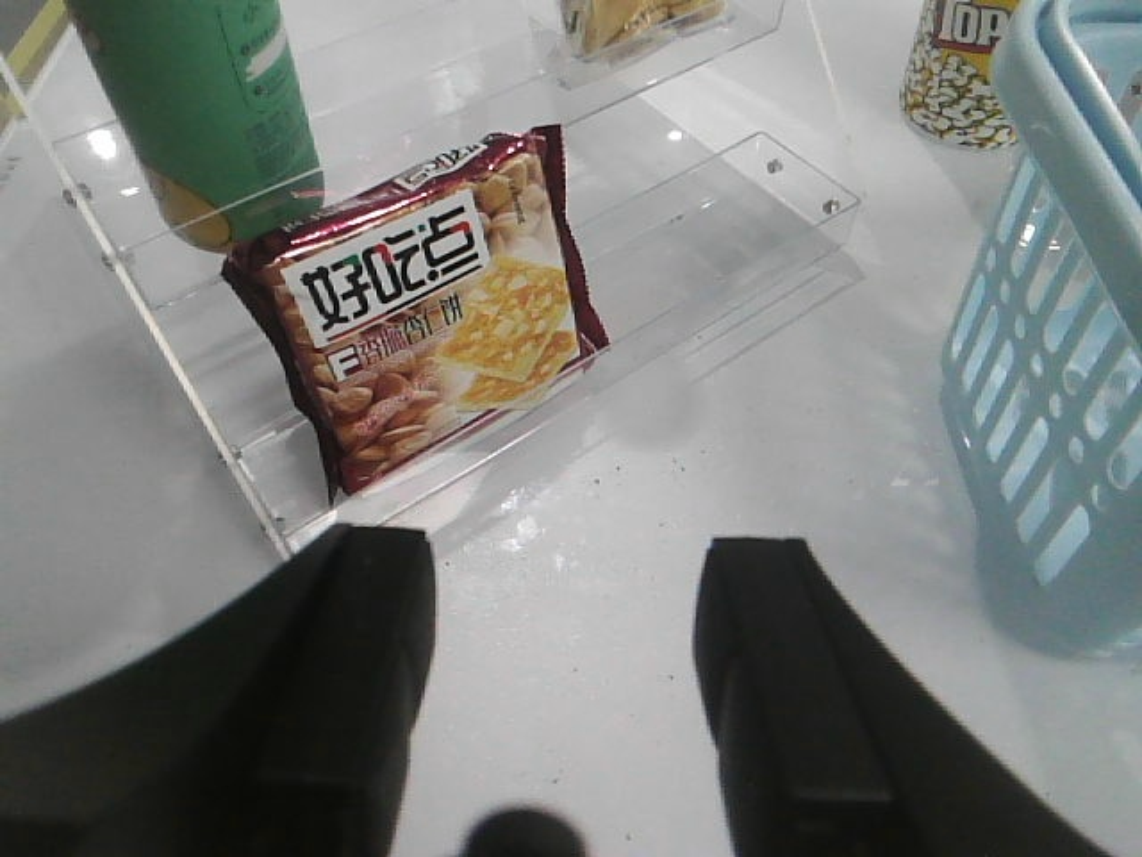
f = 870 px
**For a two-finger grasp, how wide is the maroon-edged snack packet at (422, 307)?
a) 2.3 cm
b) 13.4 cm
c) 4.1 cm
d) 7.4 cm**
b)

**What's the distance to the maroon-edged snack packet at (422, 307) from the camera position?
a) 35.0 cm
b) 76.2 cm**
a)

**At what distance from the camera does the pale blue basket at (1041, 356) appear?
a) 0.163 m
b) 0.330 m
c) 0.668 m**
b)

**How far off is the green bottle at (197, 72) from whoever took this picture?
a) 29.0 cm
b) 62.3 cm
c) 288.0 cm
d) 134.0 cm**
a)

